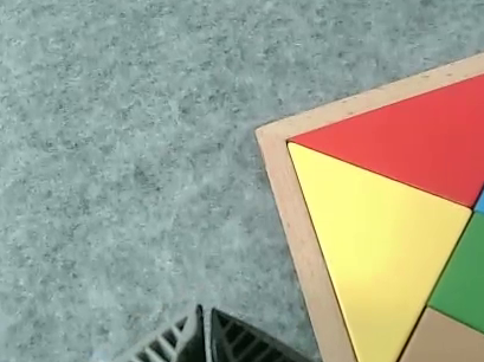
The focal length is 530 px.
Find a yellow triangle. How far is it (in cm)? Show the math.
Position in the image: (388, 234)
Opposite edges: (329, 273), (461, 230)
Span in the image = √((461 - 329)² + (273 - 230)²) = 139 px
Real span ≈ 4.4 cm
Distance from the camera = focal length · real span / span in the image = 530 · 4.4 / 139 = 16.8 cm
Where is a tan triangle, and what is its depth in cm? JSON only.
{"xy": [449, 356], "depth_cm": 15.5}
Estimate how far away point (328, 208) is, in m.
0.183
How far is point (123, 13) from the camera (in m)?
0.267
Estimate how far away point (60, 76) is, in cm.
25.6
